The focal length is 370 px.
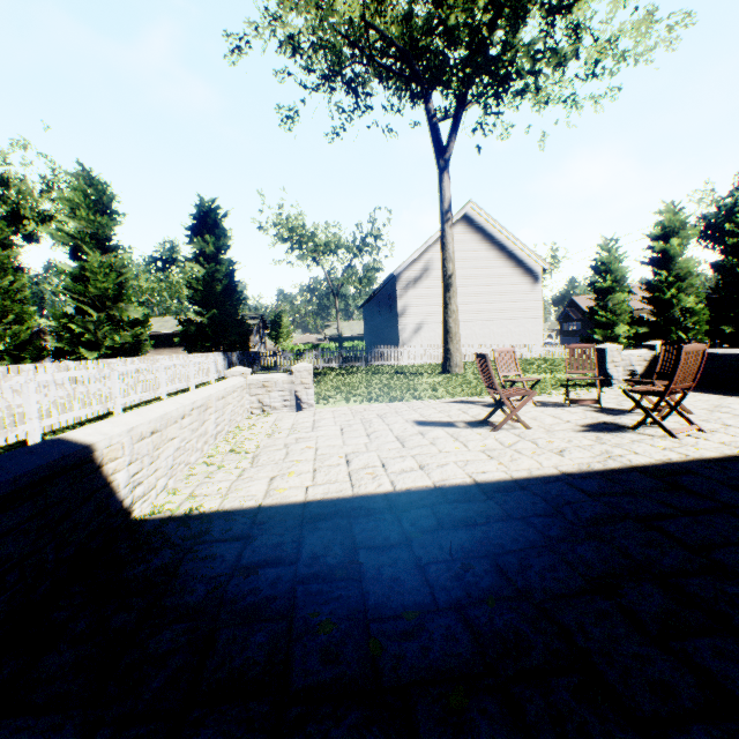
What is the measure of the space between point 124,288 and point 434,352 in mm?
21553

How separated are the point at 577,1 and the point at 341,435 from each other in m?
13.2

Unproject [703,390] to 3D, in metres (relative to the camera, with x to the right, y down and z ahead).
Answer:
(6.91, 0.44, 7.64)

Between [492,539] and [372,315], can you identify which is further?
[372,315]

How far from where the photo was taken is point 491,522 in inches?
106

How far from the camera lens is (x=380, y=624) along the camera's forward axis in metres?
1.78

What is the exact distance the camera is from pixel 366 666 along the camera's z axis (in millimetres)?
1552

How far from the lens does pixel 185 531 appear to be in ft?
9.30

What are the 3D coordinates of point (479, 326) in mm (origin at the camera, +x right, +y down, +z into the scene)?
(7503, -2946, 25141)

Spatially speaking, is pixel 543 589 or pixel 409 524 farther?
pixel 409 524

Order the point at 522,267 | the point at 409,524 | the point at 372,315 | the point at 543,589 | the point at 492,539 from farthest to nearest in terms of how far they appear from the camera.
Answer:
the point at 372,315
the point at 522,267
the point at 409,524
the point at 492,539
the point at 543,589

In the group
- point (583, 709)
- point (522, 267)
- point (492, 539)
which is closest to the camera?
point (583, 709)

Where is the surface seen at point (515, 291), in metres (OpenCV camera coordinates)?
(10.01, -5.34, 25.33)

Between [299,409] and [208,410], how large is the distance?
2.85 metres

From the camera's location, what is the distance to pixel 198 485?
12.5ft

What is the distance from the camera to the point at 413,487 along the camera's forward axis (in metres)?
3.43

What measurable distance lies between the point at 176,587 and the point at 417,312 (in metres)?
23.3

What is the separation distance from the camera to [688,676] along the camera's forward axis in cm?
143

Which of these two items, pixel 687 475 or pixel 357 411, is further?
pixel 357 411

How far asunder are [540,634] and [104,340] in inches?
1107

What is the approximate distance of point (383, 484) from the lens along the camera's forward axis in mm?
3557

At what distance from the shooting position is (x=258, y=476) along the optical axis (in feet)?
13.1

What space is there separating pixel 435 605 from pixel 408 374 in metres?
13.7
